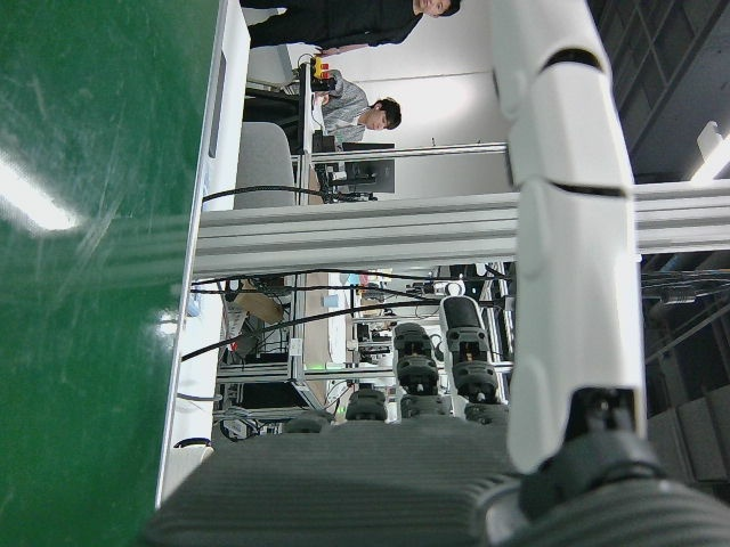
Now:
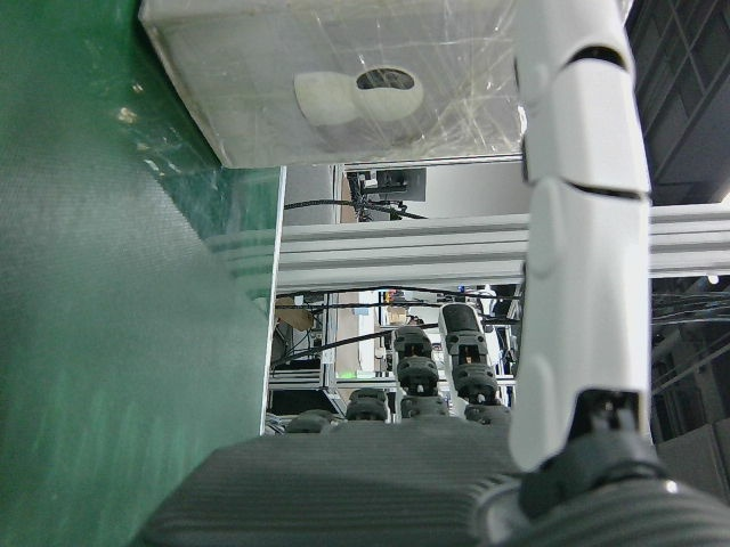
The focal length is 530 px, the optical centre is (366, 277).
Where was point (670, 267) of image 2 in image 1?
hidden
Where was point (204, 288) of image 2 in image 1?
[88, 261]
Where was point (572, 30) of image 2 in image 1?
moved
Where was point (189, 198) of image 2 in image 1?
[65, 168]
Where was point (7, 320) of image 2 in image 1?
out of view
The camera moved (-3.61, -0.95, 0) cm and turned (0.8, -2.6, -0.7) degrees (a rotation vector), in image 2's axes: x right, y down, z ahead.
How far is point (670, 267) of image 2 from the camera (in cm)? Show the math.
Same point in image 1: hidden, so can't triangulate
Depth by eye ≈ 47.2 cm
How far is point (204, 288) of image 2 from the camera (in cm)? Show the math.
Same point in image 1: (88, 261)
Lens distortion: small
Corrected for the turn = (88, 261) rotated by (-0.8, 2.6, 0.7) degrees = (118, 266)
Shift in x = 118 - 204 = -86 px
Pixels from centre = 118 - 366 = -248 px
Depth = (focal length · move right - pixels from centre · move ahead) / shift = (530 · (-3.61) - (-248) · 0) / (-86) = (-1913.3 - 0) / (-86) = -1913.3 / (-86) = 22.2 cm
